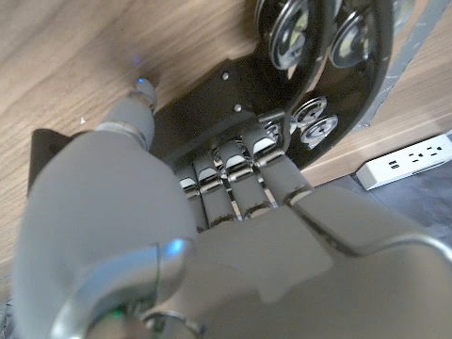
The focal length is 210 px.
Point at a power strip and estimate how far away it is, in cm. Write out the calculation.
Position in the image: (408, 160)
Edges: (402, 149), (412, 174)
Span in pixels = √((412 − 402)² + (174 − 149)²) = 27 px
True span ≈ 5.1 cm
Depth = focal length × true span / span in pixels = 210 × 5.1 / 27 = 39.7 cm
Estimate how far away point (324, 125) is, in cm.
17.3
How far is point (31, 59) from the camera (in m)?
0.105
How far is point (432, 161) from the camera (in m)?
0.403
